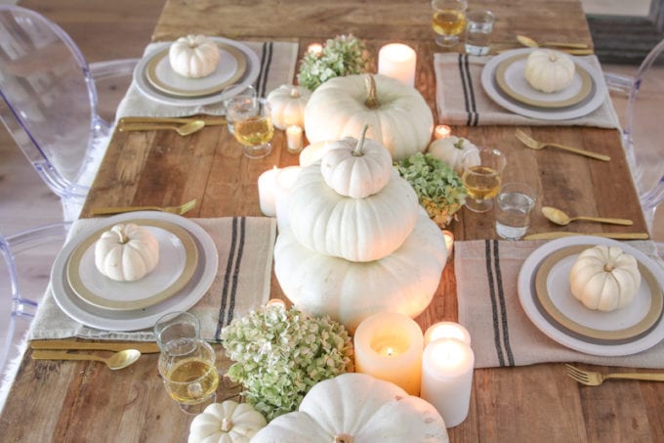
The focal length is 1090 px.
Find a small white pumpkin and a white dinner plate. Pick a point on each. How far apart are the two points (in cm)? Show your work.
Small white pumpkin: pixel (372, 109), depth ≈ 204.1 cm
White dinner plate: pixel (145, 313), depth ≈ 182.0 cm
Offset across the image ≈ 53.2 cm
Depth offset = 204.1 - 182.0 = 22.1 cm
Distance = sqrt(offset across the image^2 + depth offset^2) = sqrt(53.2^2 + 22.1^2) = 57.6 cm
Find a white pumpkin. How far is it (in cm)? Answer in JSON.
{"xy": [362, 279], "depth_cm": 173.8}
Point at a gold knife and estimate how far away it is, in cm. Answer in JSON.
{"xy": [97, 345], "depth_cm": 178.2}
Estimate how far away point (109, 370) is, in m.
1.755
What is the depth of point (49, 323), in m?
1.817
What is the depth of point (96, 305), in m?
1.823
